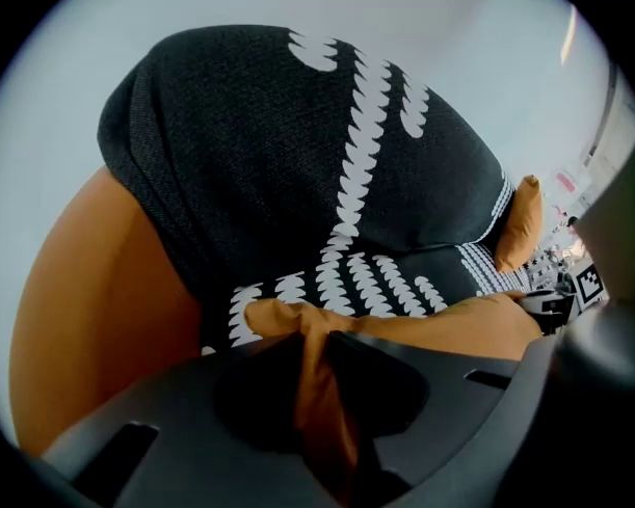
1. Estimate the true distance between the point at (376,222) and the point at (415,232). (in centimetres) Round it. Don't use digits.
Twelve centimetres
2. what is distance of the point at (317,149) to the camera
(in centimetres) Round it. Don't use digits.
Fourteen centimetres
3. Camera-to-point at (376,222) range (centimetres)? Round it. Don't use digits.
Twenty-four centimetres
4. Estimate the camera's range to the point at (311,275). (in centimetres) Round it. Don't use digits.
Twenty-six centimetres
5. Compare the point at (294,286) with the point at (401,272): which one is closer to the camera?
The point at (294,286)
